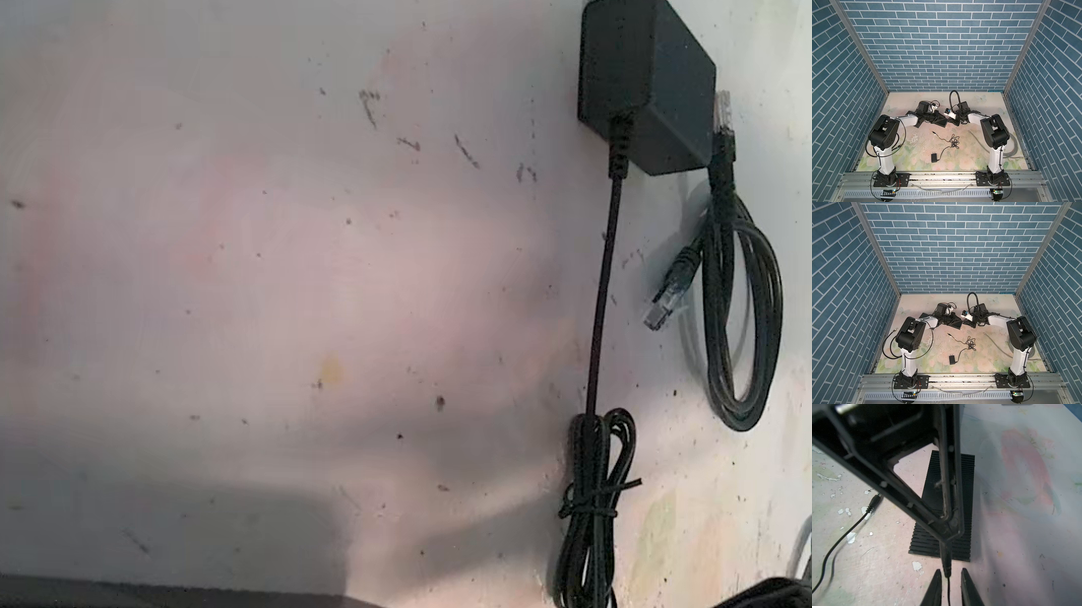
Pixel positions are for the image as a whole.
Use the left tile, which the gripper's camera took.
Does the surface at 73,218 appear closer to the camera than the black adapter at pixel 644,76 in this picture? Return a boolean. true
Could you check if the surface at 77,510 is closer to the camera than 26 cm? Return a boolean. true
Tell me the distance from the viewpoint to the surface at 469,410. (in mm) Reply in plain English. The estimated depth of the surface at 469,410 from the camera is 180 mm.
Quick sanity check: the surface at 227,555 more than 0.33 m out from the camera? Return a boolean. false
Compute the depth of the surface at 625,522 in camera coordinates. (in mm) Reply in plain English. The estimated depth of the surface at 625,522 from the camera is 234 mm.
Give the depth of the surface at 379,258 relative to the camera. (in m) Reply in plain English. The range from the camera to the surface at 379,258 is 0.165 m.
